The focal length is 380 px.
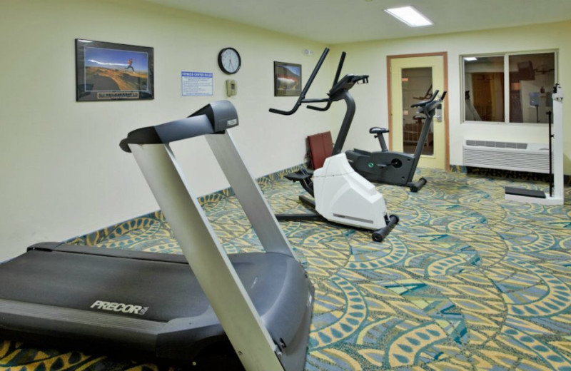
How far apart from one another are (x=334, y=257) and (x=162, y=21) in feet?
10.7

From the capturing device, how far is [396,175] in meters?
5.68

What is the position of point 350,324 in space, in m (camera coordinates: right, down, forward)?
(0.40, 0.86, 2.35)

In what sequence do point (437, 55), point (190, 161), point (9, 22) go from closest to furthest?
1. point (9, 22)
2. point (190, 161)
3. point (437, 55)

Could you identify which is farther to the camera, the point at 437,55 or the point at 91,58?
the point at 437,55

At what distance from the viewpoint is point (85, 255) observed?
288cm

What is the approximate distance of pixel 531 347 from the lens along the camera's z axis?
6.86ft

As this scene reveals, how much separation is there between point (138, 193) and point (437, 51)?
215 inches

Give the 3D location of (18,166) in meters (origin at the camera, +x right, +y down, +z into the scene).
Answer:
(-2.23, -0.16, 3.20)

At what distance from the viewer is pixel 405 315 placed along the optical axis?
95.7 inches

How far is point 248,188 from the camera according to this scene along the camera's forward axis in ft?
8.44

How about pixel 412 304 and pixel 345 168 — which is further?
pixel 345 168

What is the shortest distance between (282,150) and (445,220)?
3.17m

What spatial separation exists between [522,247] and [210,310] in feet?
9.49

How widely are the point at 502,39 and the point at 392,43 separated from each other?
70.1 inches

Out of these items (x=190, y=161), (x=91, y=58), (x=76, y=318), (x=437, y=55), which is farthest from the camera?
(x=437, y=55)

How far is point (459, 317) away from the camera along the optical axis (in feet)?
7.85

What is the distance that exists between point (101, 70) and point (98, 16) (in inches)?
20.7

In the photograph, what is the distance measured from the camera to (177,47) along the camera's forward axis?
4.58 meters

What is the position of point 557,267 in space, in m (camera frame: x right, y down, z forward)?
(2.16, 0.65, 3.03)

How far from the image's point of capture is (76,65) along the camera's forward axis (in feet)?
11.6

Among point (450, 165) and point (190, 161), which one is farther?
point (450, 165)

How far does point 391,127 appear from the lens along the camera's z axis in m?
7.36
